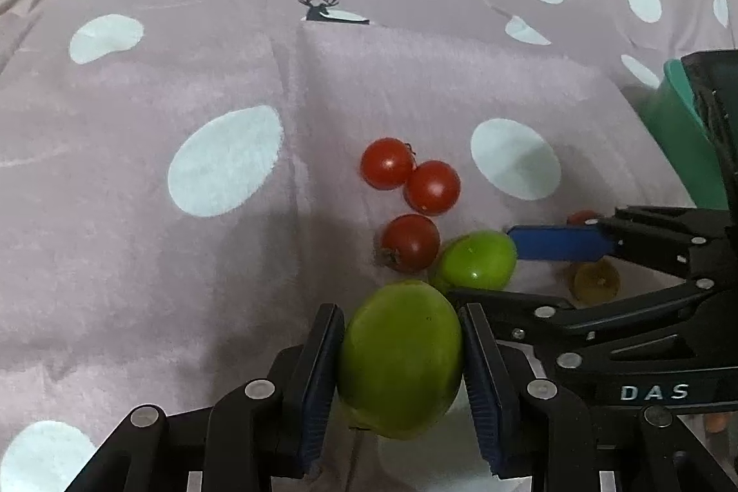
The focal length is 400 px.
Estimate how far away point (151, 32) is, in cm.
24.7
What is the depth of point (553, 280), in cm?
21.0
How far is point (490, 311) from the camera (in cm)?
13.7
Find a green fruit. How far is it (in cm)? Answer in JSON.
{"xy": [400, 363], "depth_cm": 9.2}
